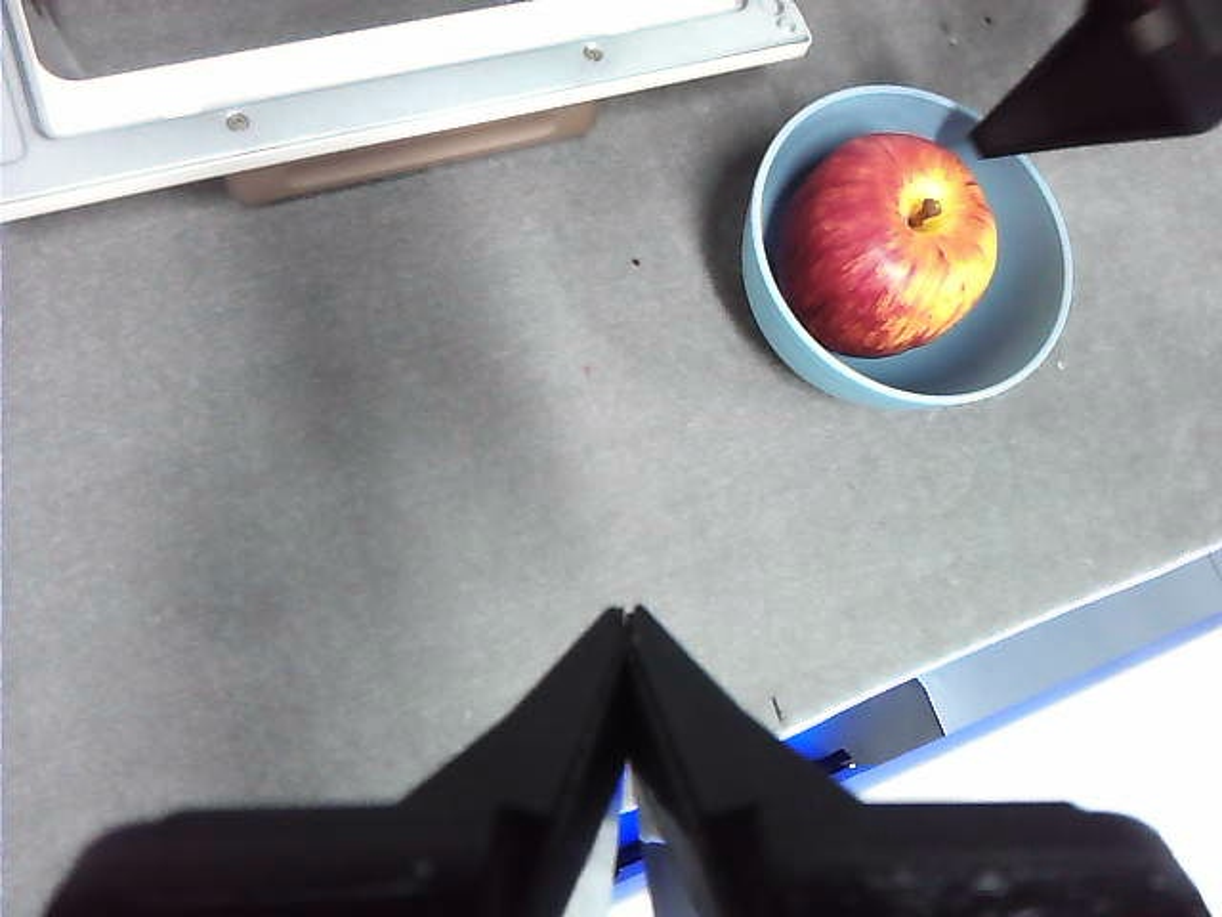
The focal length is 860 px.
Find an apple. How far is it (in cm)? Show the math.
Location: (888, 230)
Edge pixels: (811, 172), (958, 319)
Apparent span = √((958 − 811)² + (319 − 172)²) = 208 px
True span ≈ 7.2 cm
Distance = focal length × true span / apparent span = 860 × 7.2 / 208 = 29.8 cm
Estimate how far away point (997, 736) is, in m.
0.321
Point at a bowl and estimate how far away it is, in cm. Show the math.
Location: (1003, 339)
Edge pixels: (743, 246), (1068, 246)
Apparent span = 1068 − 743 = 325 px
True span ≈ 12.2 cm
Distance = focal length × true span / apparent span = 860 × 12.2 / 325 = 32.3 cm
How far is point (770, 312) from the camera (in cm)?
30.0
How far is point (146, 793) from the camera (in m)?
0.265
